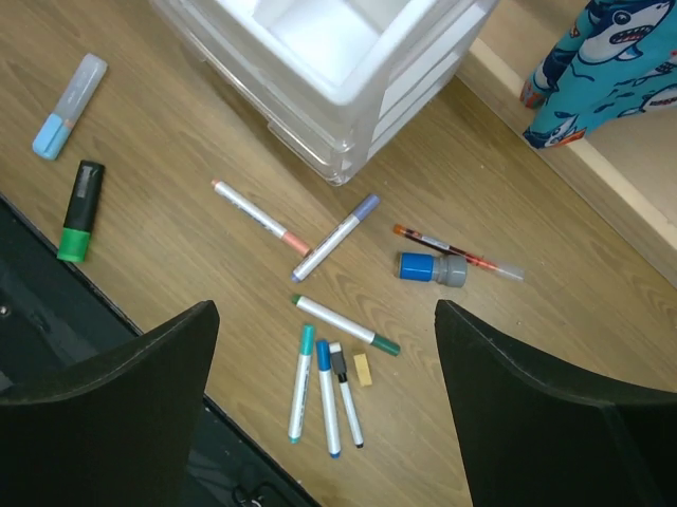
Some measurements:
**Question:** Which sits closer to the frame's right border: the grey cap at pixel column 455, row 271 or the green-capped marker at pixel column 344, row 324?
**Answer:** the grey cap

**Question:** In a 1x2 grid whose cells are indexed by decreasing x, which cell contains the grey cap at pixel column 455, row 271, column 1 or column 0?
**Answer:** column 0

